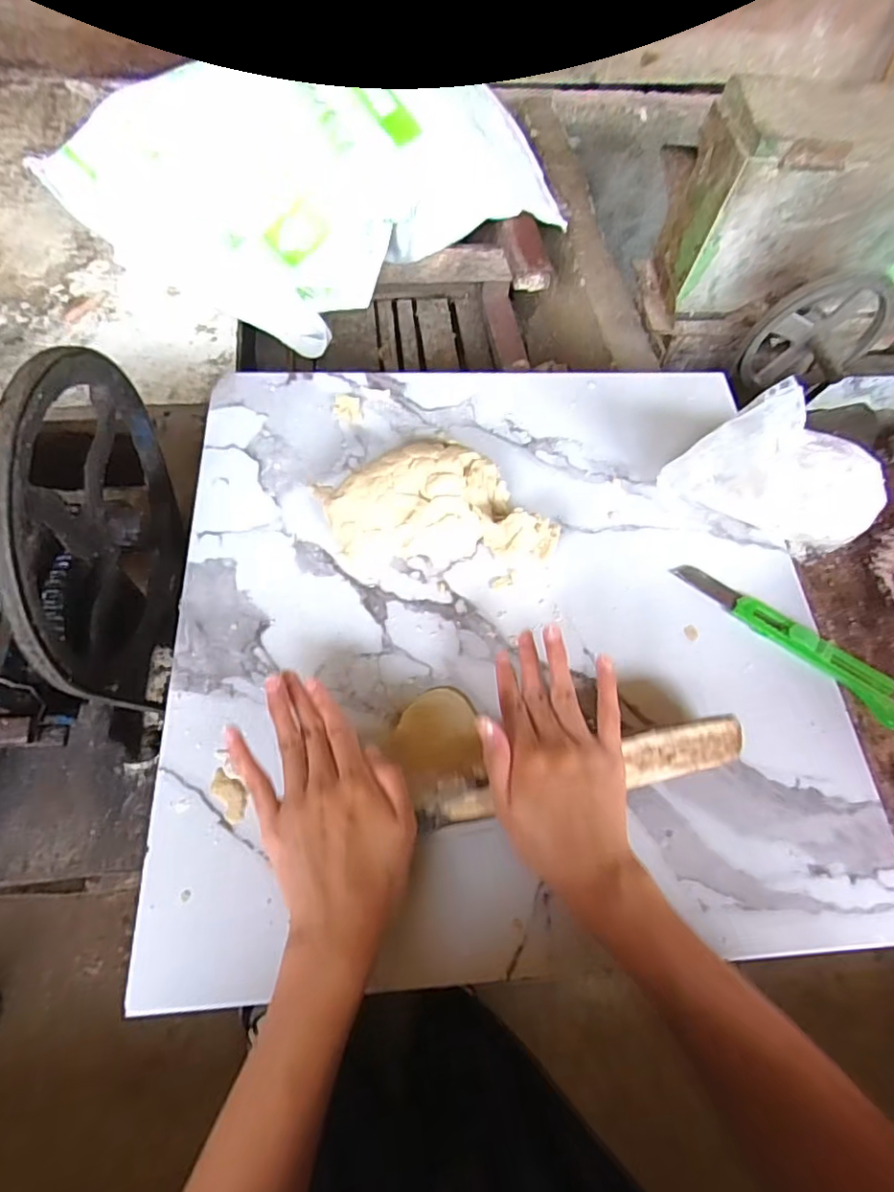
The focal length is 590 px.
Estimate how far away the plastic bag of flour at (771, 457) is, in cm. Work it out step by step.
Edge pixels: (721, 424), (845, 546)
True span ≈ 13.6 cm
Span in pixels = √((845 - 721)² + (546 - 424)²) = 174 px
Distance from the camera = focal length × true span / span in pixels = 590 × 13.6 / 174 = 46.1 cm
